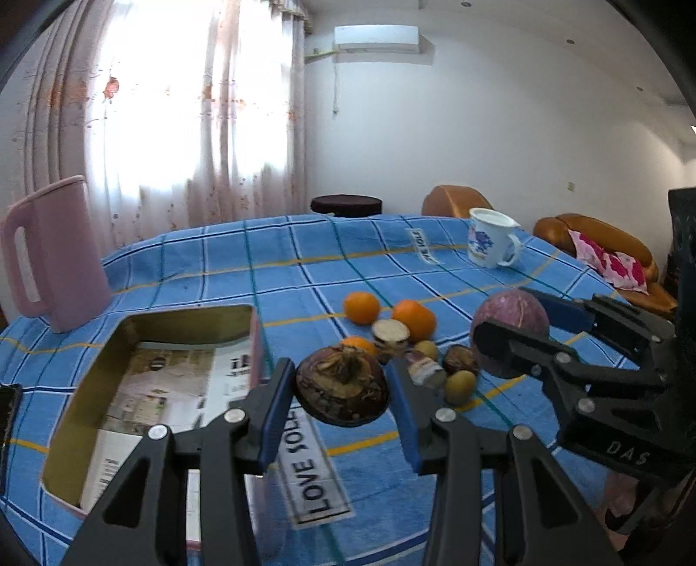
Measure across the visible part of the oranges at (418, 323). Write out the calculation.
Physical size ≈ 4.7 cm
Endpoints: (400, 300), (430, 337)
Apparent size = √((430 − 400)² + (337 − 300)²) = 48 px
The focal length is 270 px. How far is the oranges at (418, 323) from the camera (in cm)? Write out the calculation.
Distance from the camera = focal length × physical size ÷ apparent size = 270 × 4.7 ÷ 48 = 26.4 cm
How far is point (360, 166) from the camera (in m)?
2.331
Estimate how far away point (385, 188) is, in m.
2.377
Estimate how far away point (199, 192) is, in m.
1.196
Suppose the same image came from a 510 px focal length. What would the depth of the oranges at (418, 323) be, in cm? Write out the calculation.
Distance from the camera = focal length × physical size ÷ apparent size = 510 × 4.7 ÷ 48 = 49.9 cm
